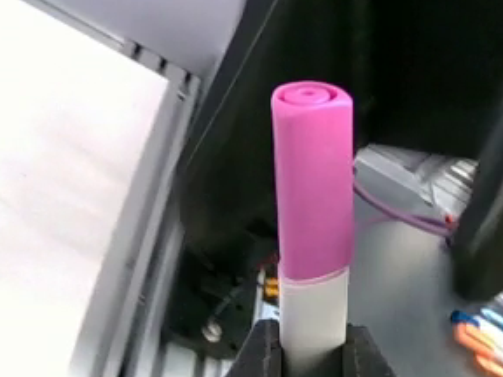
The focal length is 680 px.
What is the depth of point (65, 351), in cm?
44.4
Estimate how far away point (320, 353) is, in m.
0.128
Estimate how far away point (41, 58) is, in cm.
60.6
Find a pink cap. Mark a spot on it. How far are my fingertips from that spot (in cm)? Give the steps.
Where the fingertips would meet: at (320, 344), depth ≈ 14.9 cm
Pink cap: at (313, 114), depth ≈ 9.9 cm
Forward = object depth - fingertip depth = 9.9 - 14.9 = -5.0 cm
Right of the fingertips ≈ 0.0 cm
Down from the fingertips ≈ -4.0 cm
Straight-line distance = √(forward² + right² + down²) = √((-5.0)² + 0.0² + (-4.0)²) = 6.4 cm
